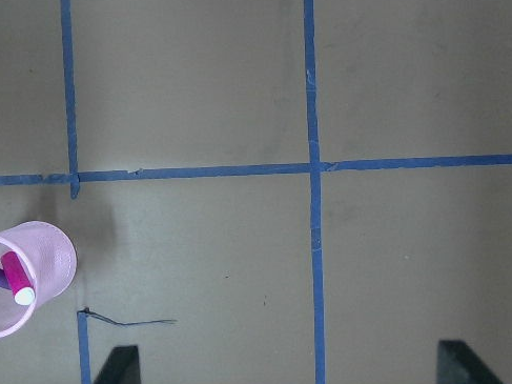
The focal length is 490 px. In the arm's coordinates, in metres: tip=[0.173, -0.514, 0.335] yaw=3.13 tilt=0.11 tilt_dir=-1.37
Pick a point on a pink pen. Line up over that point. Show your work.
Pink pen: pixel (21, 287)
Spot straight below the gripper: (270, 233)
Gap right in the image ≈ -0.205 m
Gap up in the image ≈ -0.026 m
Image right, in the arm's axes = (cos(yaw), sin(yaw)) = (cos(3.13), sin(3.13)) = (-1.000, 0.012)
Image up, in the arm's axes = (-sin(yaw), cos(yaw)) = (-0.012, -1.000)
Move = gap right * image right + gap up * image up = -0.205 * (-1.000, 0.012) + (-0.026) * (-0.012, -1.000) = (0.205, 0.024) m
Goal = tip + move = (0.173, -0.514) + (0.205, 0.024) = (0.378, -0.490) m
Distance to move = sqrt(0.205^2 + 0.024^2) = 0.206 m
Lined up already (within 0.02 m)? 0.206 >= 0.02, so no
